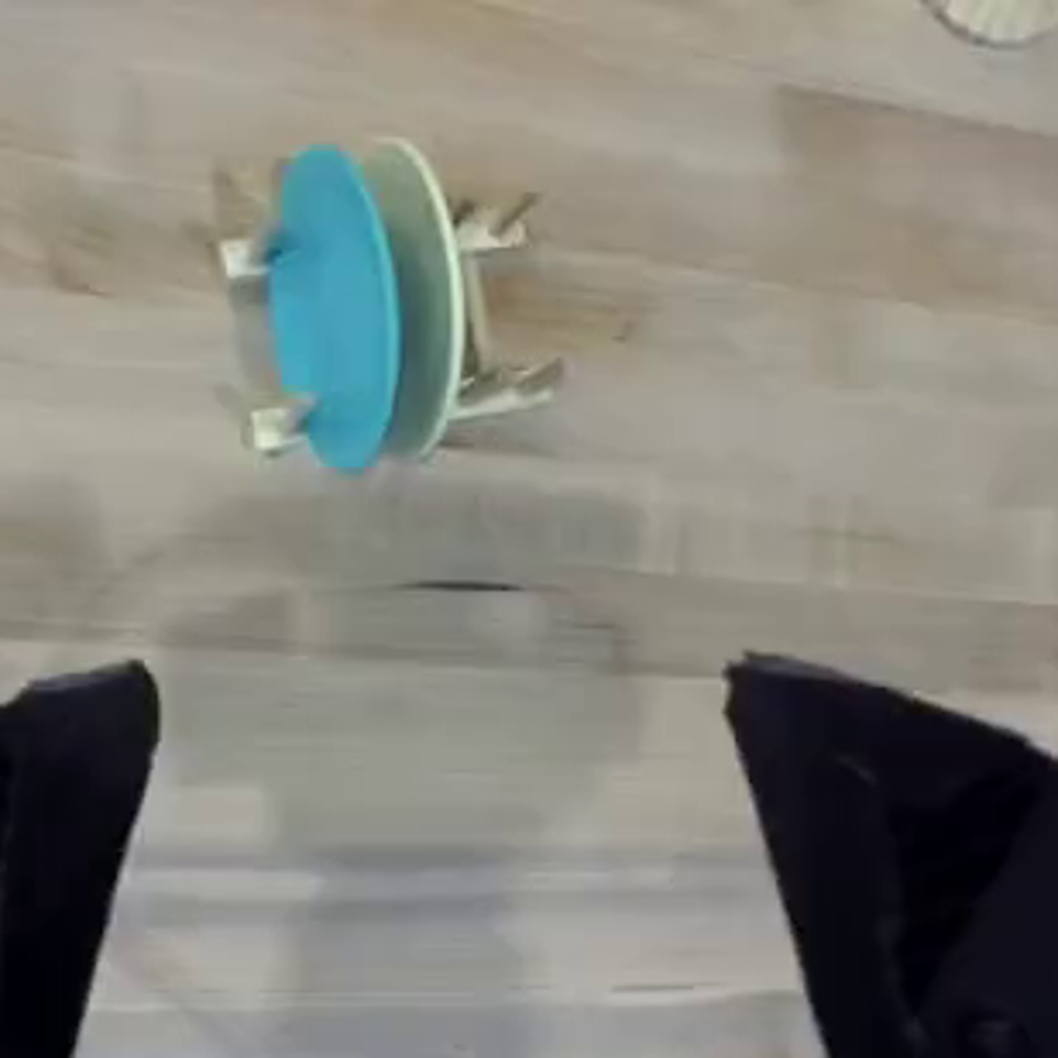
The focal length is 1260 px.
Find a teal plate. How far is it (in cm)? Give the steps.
Location: (331, 273)
Endpoints: (334, 149), (334, 465)
Size in the image = 465 - 149 = 316 px
True size ≈ 11.0 cm
Distance from the camera = focal length · true size / size in the image = 1260 · 11.0 / 316 = 43.9 cm
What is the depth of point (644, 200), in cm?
55.4
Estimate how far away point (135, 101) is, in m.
0.498
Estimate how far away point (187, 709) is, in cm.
50.2
